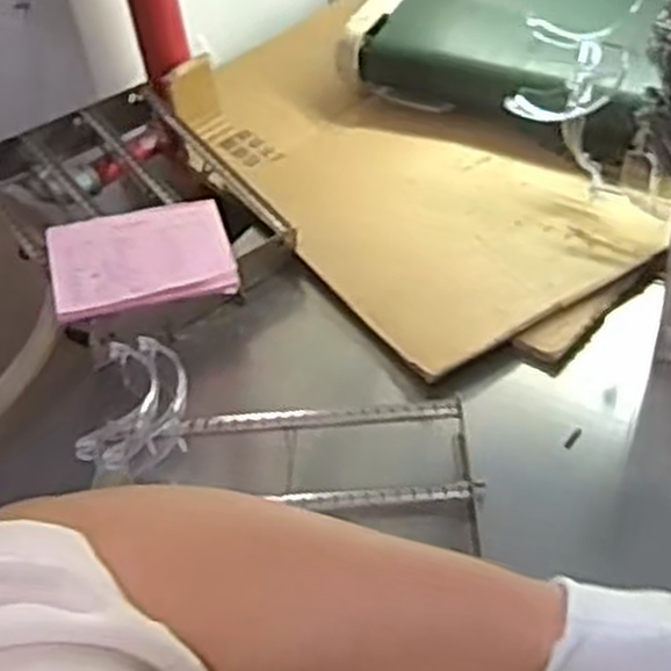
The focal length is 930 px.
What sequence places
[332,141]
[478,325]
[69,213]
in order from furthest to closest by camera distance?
[332,141], [69,213], [478,325]

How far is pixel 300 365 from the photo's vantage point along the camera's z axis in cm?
94.5

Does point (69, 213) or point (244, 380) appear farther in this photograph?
point (69, 213)

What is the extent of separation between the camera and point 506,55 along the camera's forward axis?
44.80 inches

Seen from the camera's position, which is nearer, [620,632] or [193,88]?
[620,632]

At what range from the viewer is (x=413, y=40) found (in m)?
1.189

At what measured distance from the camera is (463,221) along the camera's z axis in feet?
3.416

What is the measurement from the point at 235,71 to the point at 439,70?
0.330 meters

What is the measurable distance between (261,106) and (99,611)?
1.012 m

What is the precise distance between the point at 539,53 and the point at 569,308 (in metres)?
0.374

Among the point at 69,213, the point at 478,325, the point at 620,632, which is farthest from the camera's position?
the point at 69,213

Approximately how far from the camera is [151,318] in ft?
3.224

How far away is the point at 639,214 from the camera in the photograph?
987mm

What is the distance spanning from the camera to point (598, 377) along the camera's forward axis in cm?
109.9

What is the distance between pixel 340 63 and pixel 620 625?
96.5cm

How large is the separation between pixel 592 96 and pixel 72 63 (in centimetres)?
65.3

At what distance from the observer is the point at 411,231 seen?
1046 millimetres

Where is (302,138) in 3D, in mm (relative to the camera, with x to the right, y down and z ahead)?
(-42, -258, 1206)

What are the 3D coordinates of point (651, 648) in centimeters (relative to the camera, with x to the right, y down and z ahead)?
(13.0, 12.8, 38.7)

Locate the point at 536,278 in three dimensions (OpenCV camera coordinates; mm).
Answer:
(208, -60, 951)

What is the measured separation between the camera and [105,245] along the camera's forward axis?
97.3 cm

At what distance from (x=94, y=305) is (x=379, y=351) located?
277mm
